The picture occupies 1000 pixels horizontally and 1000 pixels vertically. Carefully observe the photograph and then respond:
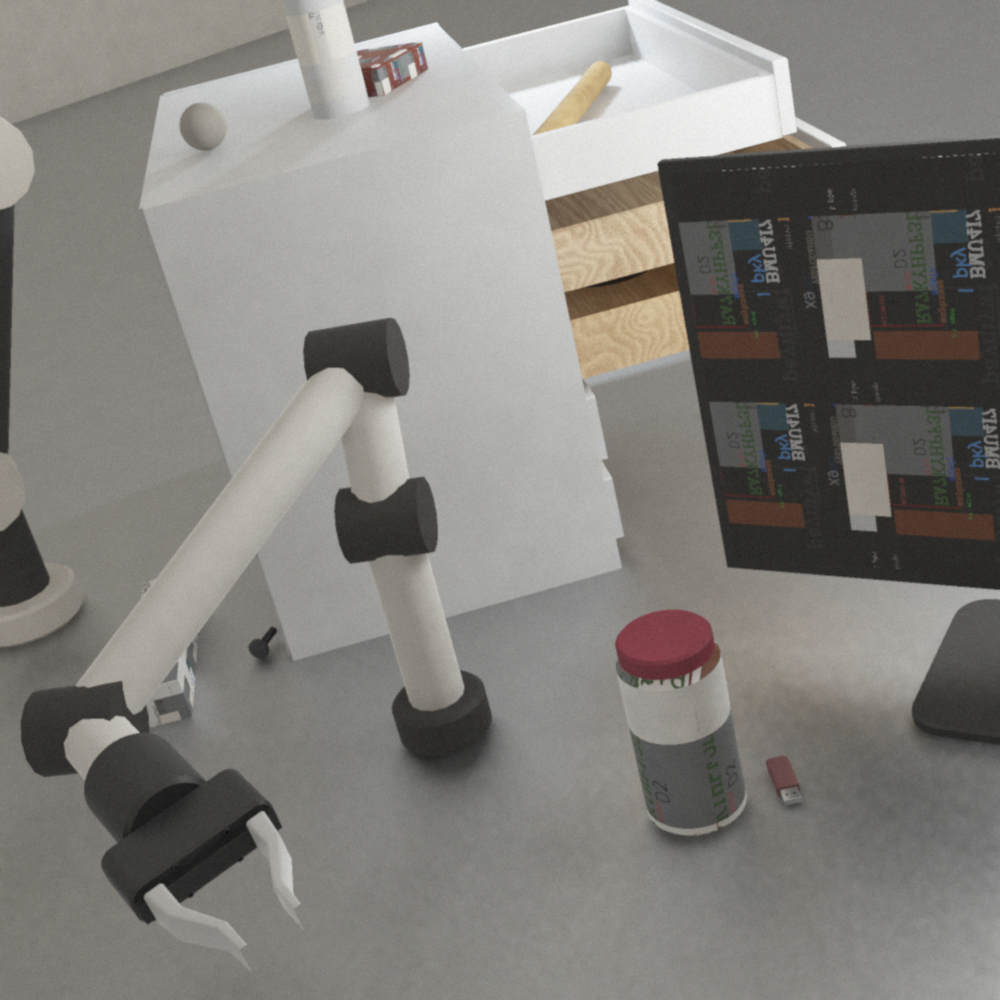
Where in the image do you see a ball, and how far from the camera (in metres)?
(203,126), 1.291 metres

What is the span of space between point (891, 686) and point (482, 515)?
38.7cm

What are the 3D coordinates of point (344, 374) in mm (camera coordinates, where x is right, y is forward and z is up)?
(-111, 1075, 90)

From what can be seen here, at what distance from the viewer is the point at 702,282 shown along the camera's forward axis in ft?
3.509

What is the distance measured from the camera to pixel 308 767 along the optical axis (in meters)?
1.203

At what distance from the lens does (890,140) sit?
2366 mm

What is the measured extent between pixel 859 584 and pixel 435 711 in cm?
37.5

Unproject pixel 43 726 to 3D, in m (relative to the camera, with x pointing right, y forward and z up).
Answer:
(-0.294, 0.971, -0.146)

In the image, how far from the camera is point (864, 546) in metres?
1.114

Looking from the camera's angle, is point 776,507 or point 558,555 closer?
point 776,507

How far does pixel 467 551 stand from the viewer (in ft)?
4.393

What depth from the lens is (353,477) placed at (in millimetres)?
1102

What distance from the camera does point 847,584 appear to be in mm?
1267

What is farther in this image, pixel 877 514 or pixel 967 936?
pixel 877 514

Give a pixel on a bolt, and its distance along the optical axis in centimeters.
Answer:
[261, 645], 136.1 centimeters

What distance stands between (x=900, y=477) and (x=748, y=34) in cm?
245.4

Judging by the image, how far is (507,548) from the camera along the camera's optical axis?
1.344 metres

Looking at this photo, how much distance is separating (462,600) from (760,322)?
42.6cm

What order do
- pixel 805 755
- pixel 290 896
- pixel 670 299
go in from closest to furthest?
pixel 290 896 → pixel 805 755 → pixel 670 299
